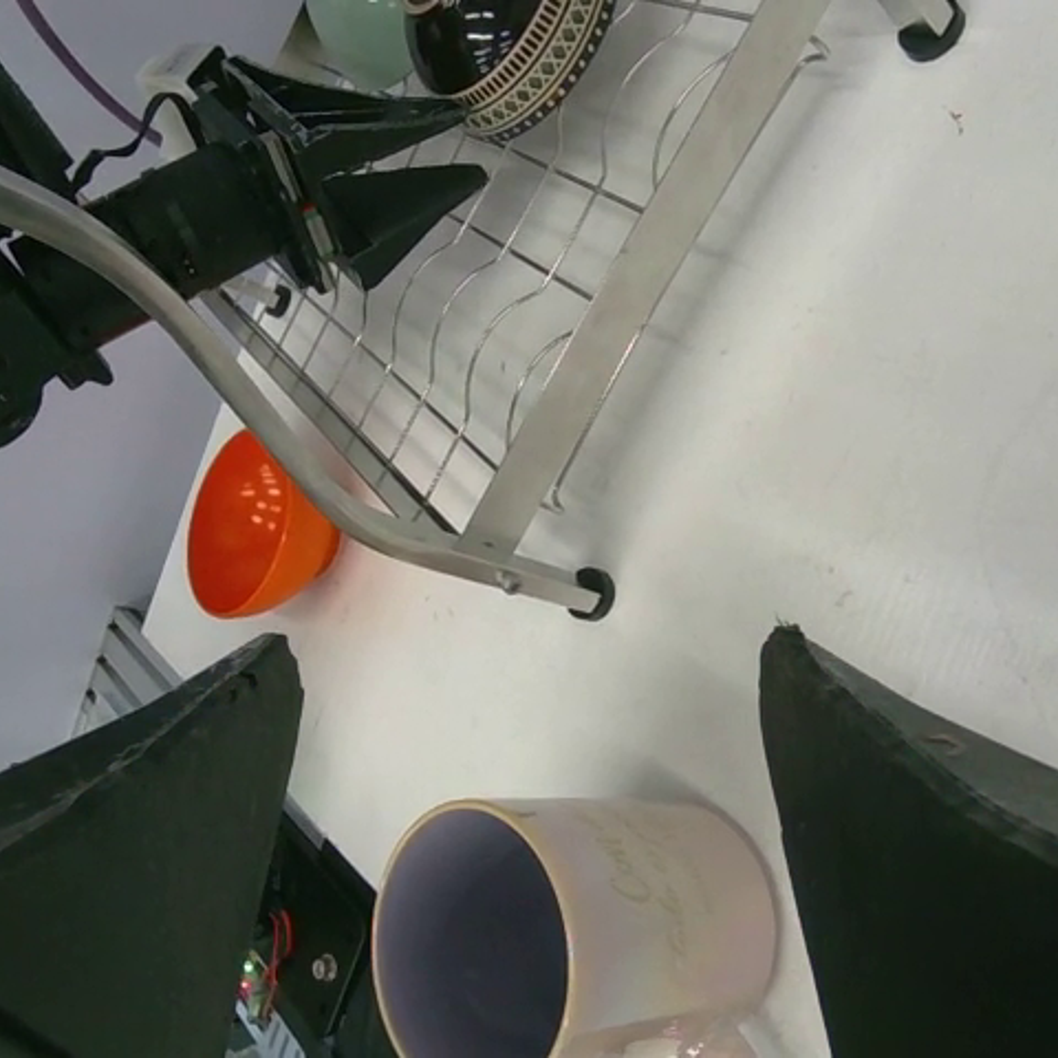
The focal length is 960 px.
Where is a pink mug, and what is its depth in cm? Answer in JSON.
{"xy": [576, 935], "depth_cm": 25.5}
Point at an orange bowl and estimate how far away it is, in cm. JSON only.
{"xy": [263, 574], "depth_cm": 56.4}
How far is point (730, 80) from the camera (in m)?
0.34
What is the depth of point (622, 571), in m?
0.42
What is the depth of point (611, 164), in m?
0.48
